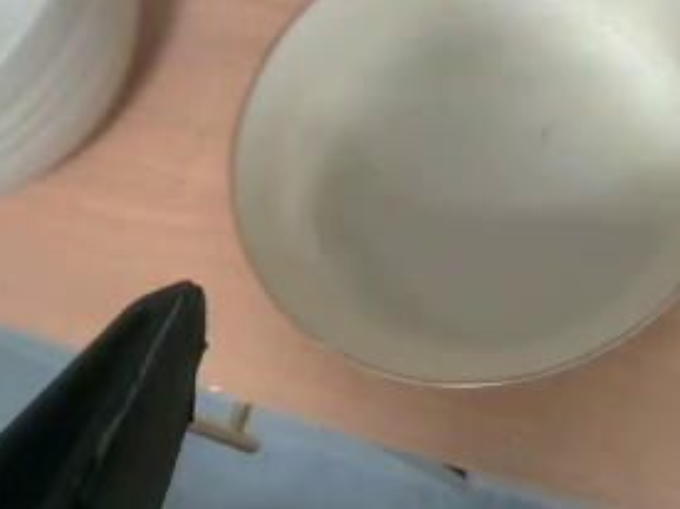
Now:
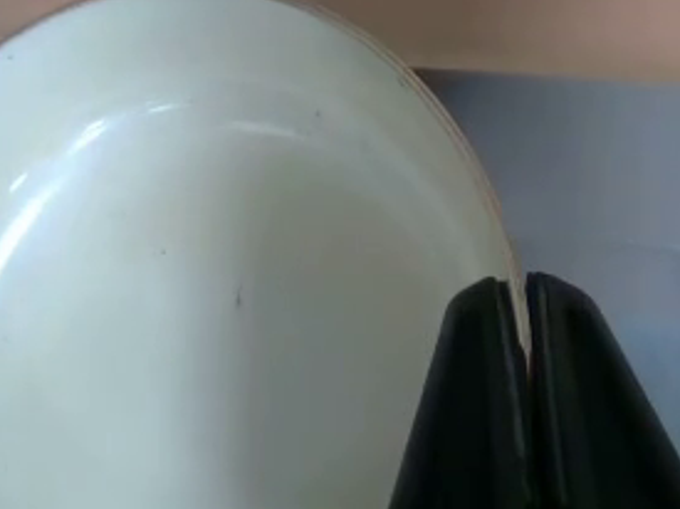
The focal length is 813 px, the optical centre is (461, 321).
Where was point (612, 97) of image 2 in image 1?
hidden
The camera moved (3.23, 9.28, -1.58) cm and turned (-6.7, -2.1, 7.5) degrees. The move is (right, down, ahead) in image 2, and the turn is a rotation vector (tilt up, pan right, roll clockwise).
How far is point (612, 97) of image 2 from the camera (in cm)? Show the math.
Same point in image 1: hidden, so can't triangulate
Depth by eye ≈ 60.7 cm
